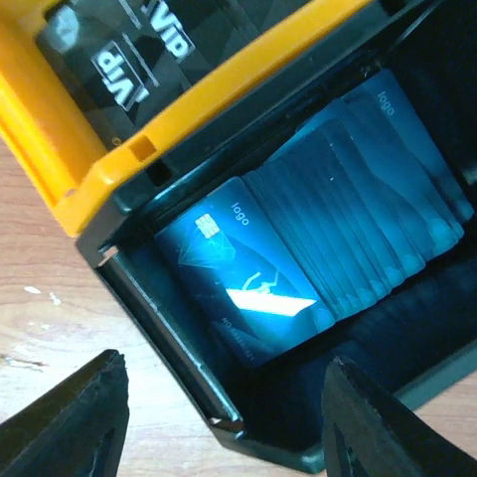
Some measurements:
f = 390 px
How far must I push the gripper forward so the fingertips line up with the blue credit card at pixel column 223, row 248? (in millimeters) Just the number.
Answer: 96
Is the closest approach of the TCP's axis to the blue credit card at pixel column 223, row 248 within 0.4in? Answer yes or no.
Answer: no
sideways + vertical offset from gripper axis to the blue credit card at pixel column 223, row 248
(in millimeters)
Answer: 3 to the left; 20 down
